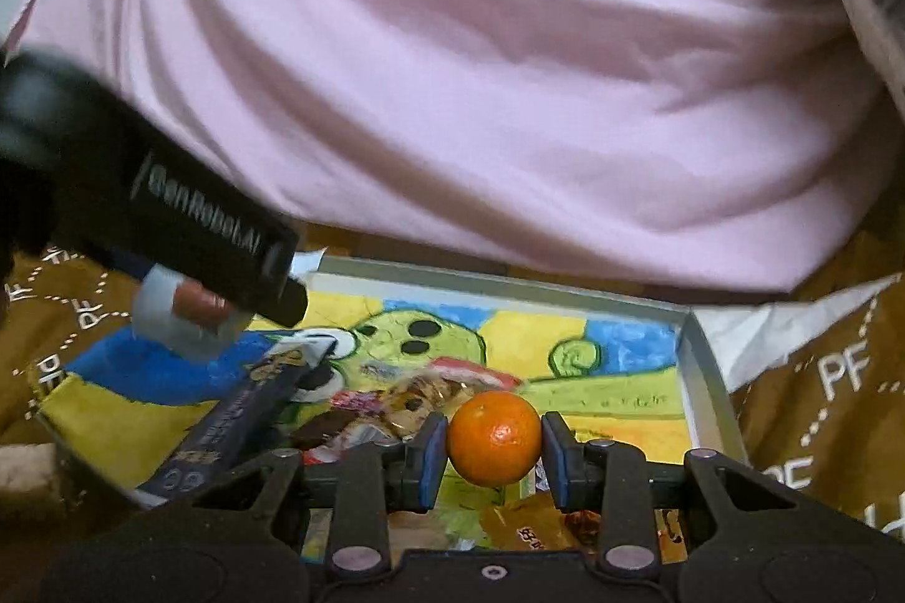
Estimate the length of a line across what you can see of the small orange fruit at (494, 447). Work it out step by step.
Physical span ≈ 2.9 cm
Opposite edges: (494, 391), (494, 487)
Span in the image = 487 − 391 = 96 px
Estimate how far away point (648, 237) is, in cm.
34.6
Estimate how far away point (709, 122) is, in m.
0.356
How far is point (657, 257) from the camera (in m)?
0.343
